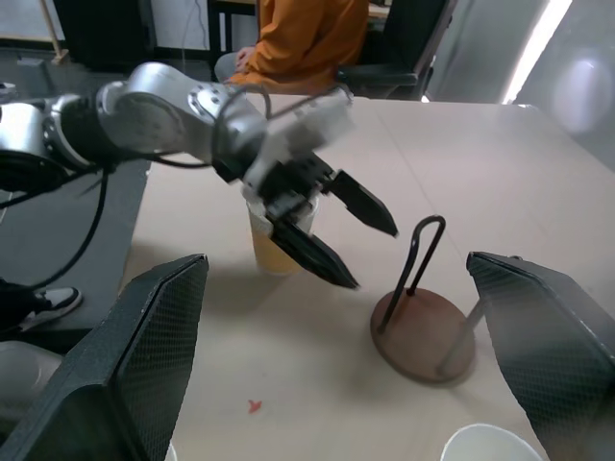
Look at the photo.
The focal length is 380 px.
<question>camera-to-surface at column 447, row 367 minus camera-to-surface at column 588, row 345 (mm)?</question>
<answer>around 293mm</answer>
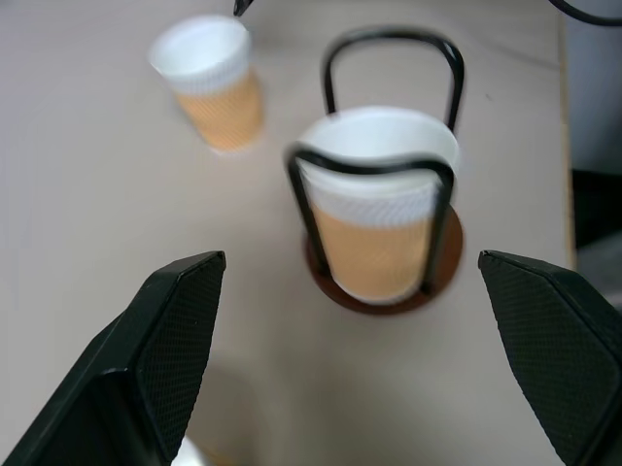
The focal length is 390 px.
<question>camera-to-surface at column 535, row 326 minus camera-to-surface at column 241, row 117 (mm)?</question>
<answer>around -227mm</answer>
